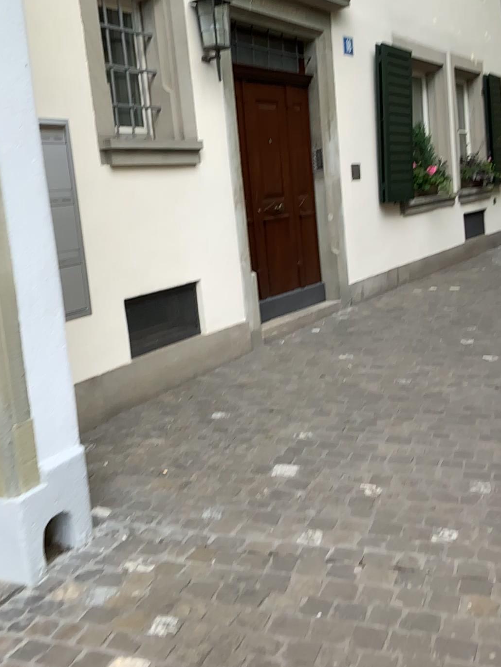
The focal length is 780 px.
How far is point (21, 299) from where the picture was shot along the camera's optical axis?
262 cm

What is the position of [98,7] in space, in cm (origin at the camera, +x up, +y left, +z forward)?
(190, 89, 439)

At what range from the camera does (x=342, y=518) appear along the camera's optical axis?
2982mm

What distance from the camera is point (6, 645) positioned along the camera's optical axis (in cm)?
229

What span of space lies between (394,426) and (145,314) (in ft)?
5.51

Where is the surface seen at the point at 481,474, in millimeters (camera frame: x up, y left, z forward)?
(-579, -952, 3301)

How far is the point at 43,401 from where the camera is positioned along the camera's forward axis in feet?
8.90

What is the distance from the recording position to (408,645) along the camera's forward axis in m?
2.18

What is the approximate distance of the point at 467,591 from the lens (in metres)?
2.43

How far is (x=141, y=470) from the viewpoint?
3.58 metres

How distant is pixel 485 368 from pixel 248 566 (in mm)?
2725

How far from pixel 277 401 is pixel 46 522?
1.85 metres

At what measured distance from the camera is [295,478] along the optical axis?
3381 mm

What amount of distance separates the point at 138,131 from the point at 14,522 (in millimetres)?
2730

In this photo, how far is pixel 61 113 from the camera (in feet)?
13.0

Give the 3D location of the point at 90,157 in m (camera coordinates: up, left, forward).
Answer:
(0.95, 0.86, 4.11)

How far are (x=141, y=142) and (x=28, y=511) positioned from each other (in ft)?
8.50
